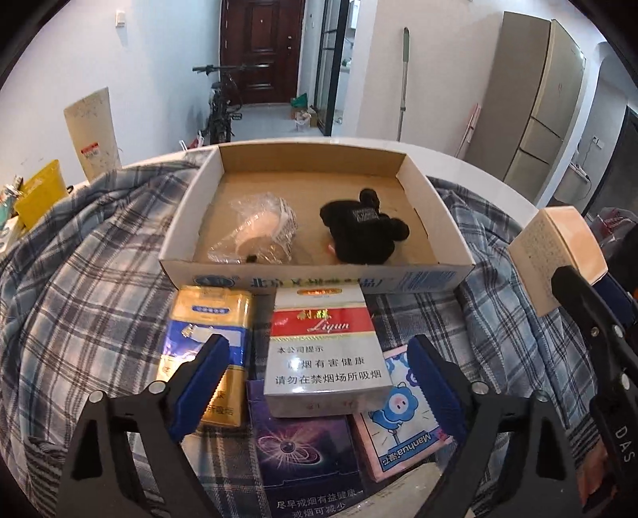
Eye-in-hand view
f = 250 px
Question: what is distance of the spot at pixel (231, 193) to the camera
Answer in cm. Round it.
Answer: 25 cm.

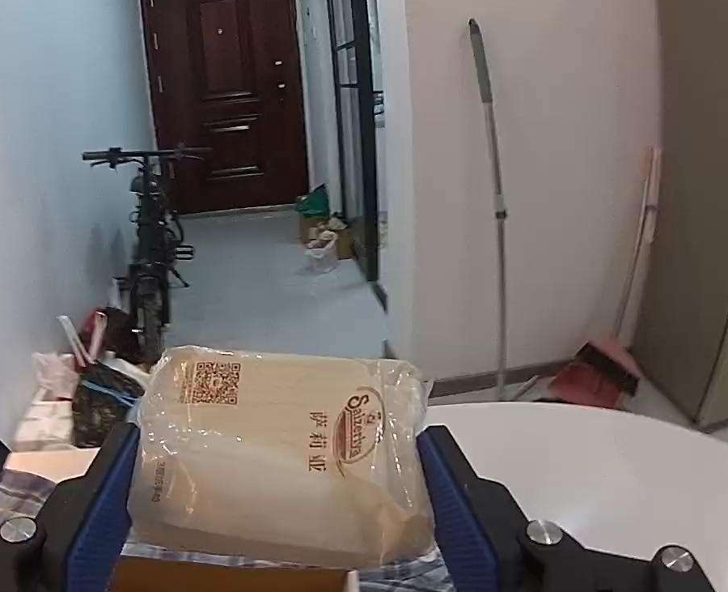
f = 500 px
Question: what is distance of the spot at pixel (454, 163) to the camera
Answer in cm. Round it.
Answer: 136 cm.

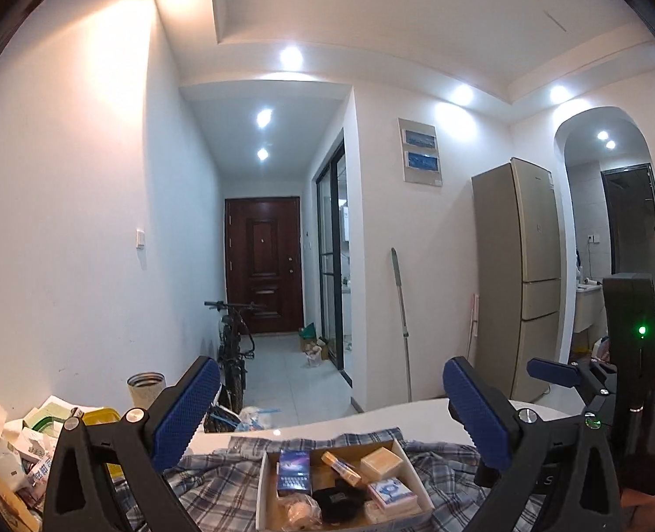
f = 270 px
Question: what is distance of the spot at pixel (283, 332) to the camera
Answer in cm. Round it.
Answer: 419 cm.

